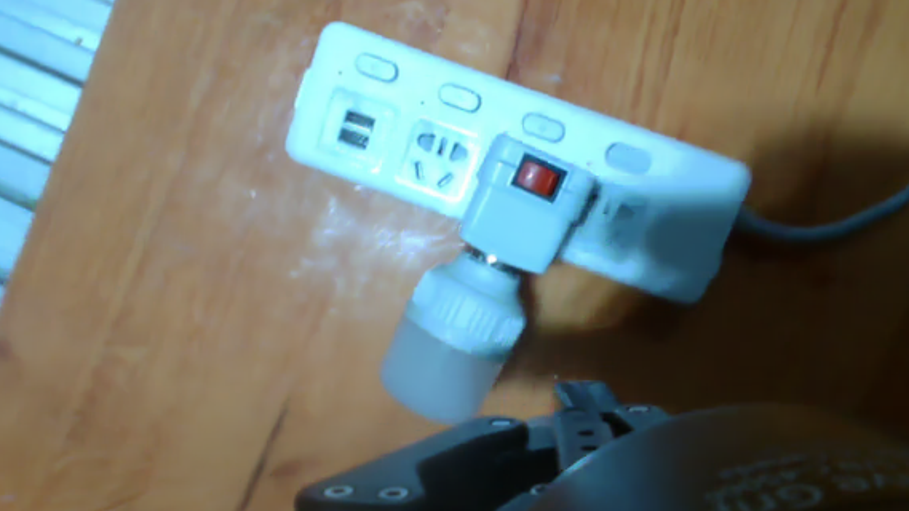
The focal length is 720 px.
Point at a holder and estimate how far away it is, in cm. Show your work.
Location: (523, 208)
Opposite edges: (498, 260), (551, 156)
Size in the image = √((551 - 498)² + (260 - 156)²) = 117 px
Actual size ≈ 4.5 cm
Depth = focal length × actual size / size in the image = 720 × 4.5 / 117 = 27.7 cm
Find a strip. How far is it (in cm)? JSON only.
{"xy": [400, 106], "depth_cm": 34.3}
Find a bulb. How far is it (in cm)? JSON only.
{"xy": [451, 337], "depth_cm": 28.4}
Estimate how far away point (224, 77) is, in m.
0.38
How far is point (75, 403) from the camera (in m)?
0.39
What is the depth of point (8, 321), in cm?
39.4
